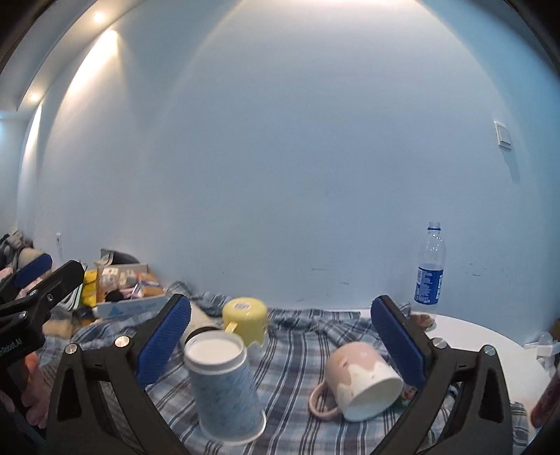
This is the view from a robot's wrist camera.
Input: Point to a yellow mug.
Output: column 246, row 320
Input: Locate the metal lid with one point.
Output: I can't spot any metal lid.
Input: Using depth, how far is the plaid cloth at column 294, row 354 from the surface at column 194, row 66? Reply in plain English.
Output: As the crow flies, the plaid cloth at column 294, row 354 to the surface at column 194, row 66 is 0.87 metres.
